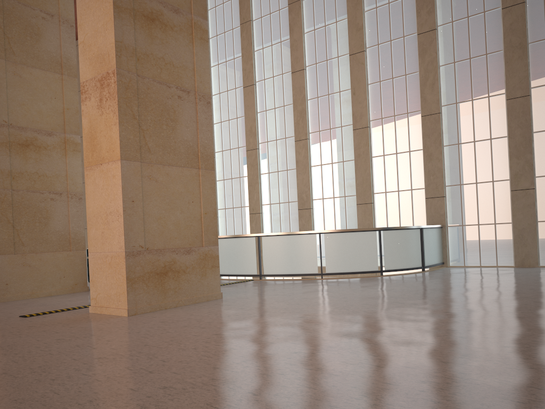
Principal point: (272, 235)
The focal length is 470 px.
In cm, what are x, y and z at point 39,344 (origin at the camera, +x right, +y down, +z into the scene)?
(-395, 184, 798)

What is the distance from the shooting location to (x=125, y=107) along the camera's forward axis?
10.7m

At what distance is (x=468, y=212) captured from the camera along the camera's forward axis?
19208 millimetres

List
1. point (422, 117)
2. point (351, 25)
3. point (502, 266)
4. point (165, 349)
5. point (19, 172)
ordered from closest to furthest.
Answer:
point (165, 349) → point (19, 172) → point (502, 266) → point (422, 117) → point (351, 25)

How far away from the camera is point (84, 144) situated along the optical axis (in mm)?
11421

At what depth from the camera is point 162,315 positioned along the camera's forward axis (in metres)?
10.5

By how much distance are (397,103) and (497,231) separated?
7007 millimetres

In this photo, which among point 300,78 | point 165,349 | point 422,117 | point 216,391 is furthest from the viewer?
point 300,78

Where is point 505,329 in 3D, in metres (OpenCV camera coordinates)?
(3.63, 1.47, 7.34)

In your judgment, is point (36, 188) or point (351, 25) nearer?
point (36, 188)

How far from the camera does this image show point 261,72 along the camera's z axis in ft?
83.6

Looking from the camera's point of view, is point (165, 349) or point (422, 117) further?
point (422, 117)

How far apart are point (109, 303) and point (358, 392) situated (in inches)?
305

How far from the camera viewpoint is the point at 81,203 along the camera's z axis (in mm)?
16924

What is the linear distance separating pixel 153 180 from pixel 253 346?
5.80 m

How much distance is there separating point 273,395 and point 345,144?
19.0 m

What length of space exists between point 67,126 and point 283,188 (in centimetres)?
1140

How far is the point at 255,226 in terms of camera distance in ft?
84.7

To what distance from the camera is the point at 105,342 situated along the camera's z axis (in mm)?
7893

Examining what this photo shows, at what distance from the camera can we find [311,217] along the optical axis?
77.5 feet

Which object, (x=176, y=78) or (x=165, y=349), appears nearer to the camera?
(x=165, y=349)

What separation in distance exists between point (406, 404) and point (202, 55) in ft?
36.2

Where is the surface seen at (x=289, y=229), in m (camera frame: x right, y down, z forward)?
(0.88, -0.32, 24.64)
